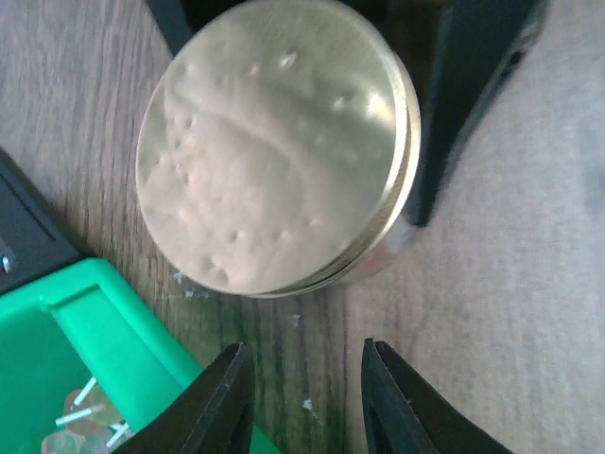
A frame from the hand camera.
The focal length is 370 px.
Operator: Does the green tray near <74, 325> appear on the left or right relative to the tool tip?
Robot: The side of the gripper that the green tray near <74, 325> is on is the left.
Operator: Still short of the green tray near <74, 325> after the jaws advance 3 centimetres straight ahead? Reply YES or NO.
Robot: YES
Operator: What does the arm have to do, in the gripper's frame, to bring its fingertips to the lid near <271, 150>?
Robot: Measured from the fingertips in the gripper frame, the lid near <271, 150> lies 1.0 centimetres to the left, 4.9 centimetres up and 2.5 centimetres forward.
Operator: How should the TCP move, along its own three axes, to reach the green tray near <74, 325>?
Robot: Measured from the fingertips in the end effector's frame, the green tray near <74, 325> lies 9.2 centimetres to the left, 2.3 centimetres down and 4.3 centimetres forward.
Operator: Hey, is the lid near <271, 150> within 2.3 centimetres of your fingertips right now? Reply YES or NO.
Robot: NO
